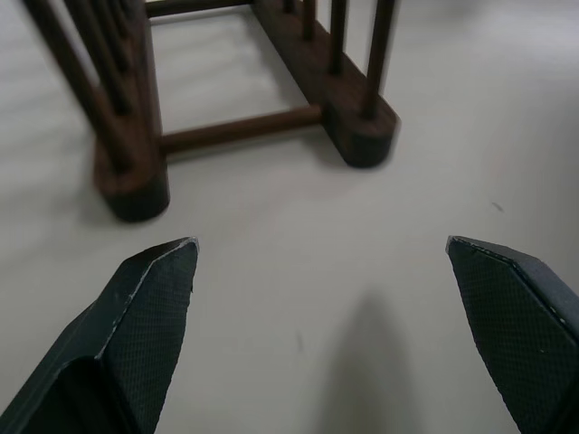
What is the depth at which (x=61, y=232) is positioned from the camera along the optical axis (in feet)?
0.481

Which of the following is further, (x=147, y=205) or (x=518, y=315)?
(x=147, y=205)

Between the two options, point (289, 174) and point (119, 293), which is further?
point (289, 174)

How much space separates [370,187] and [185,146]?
0.089 metres

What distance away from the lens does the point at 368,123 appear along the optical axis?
0.161 metres

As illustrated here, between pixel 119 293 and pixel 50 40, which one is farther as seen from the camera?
pixel 50 40

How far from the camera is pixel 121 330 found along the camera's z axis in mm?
61

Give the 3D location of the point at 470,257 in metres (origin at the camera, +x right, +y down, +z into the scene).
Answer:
(0.046, 0.010, 0.089)

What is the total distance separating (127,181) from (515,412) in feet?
0.468

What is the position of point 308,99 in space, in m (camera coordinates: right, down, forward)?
(0.011, -0.066, 0.198)

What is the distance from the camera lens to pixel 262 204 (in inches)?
6.06

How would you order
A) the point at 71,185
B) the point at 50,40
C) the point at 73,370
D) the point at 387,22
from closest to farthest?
the point at 73,370, the point at 50,40, the point at 387,22, the point at 71,185

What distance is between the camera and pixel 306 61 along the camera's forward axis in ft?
0.640

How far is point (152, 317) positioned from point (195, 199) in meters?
0.091

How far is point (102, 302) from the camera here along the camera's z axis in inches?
2.58

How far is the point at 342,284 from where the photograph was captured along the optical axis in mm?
129

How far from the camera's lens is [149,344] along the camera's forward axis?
0.229 ft

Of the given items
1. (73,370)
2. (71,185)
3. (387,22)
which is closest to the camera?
(73,370)

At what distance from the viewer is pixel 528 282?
6.8cm

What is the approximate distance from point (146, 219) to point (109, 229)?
0.015 metres

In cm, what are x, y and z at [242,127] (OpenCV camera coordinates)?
(-2.3, -4.4, 17.4)

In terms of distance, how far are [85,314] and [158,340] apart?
16mm

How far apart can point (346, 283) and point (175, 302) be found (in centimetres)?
6.5
